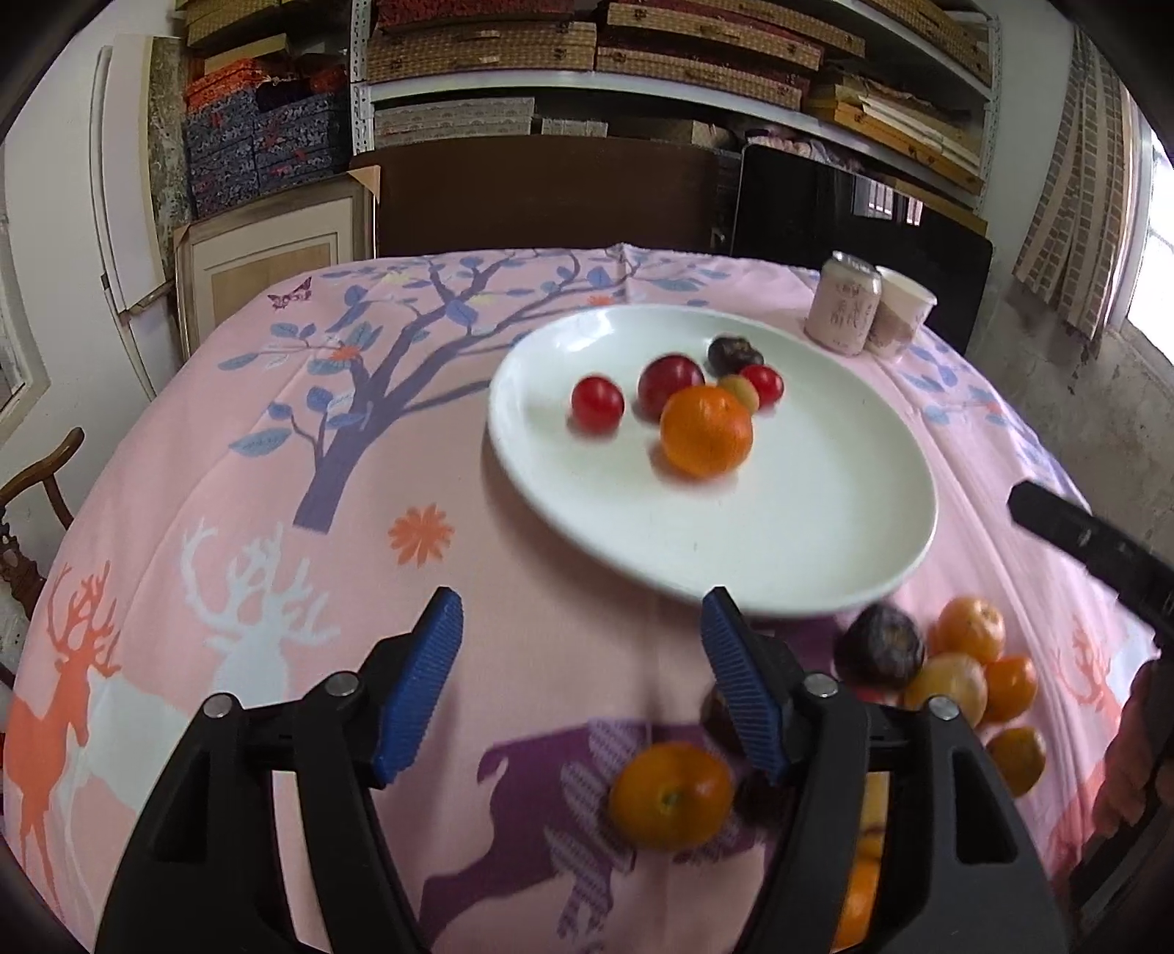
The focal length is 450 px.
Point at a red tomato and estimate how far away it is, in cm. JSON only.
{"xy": [596, 402], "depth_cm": 23.4}
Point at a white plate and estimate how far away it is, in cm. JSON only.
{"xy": [829, 514], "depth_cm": 21.3}
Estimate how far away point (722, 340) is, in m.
0.294
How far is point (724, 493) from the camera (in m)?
0.219
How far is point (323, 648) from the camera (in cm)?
15.2
